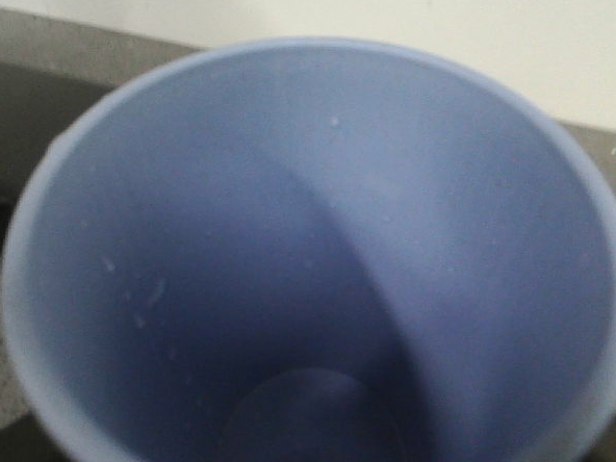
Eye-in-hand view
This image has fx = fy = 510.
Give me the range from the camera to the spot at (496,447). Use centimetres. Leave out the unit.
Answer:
6.9
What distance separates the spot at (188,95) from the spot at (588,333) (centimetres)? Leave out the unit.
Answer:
7.9
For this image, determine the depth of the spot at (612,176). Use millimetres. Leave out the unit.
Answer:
293
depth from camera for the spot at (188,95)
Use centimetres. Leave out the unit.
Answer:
9.9
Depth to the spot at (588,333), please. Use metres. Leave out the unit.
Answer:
0.068
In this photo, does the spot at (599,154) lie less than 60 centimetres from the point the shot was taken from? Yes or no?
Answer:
Yes
